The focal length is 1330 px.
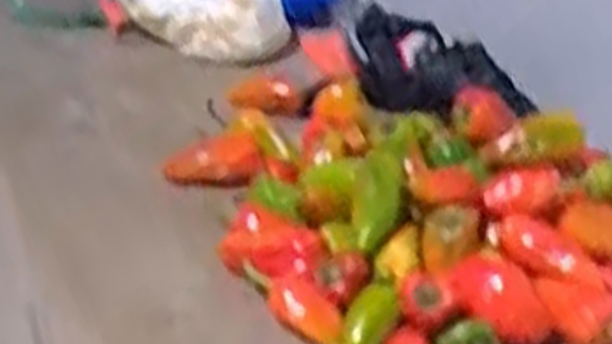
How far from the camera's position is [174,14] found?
125.4 centimetres

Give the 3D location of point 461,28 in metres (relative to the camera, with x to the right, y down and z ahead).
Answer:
(0.132, -0.122, 1.150)

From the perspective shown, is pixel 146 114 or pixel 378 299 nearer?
pixel 378 299

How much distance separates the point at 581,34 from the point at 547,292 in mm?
274

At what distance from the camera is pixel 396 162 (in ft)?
3.17

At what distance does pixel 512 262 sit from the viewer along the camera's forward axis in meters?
0.93

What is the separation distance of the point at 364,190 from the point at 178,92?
40.7 centimetres

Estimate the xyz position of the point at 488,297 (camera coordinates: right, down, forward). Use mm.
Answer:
(123, 86, 915)

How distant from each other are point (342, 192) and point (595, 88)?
0.26m

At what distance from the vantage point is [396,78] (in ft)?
3.67

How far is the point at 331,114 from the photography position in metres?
1.12

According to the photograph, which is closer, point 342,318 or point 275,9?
point 342,318

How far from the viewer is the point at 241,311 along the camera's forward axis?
0.92m

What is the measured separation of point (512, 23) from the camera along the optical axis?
44.74 inches

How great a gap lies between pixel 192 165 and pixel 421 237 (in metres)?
0.23

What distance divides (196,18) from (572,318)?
0.52 meters

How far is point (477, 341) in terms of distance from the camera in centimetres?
87.6

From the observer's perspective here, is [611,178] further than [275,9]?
No

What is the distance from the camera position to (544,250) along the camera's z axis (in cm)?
93.9

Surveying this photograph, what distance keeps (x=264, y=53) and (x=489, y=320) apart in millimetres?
486

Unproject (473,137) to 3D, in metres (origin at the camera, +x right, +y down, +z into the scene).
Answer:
(0.129, -0.026, 1.040)
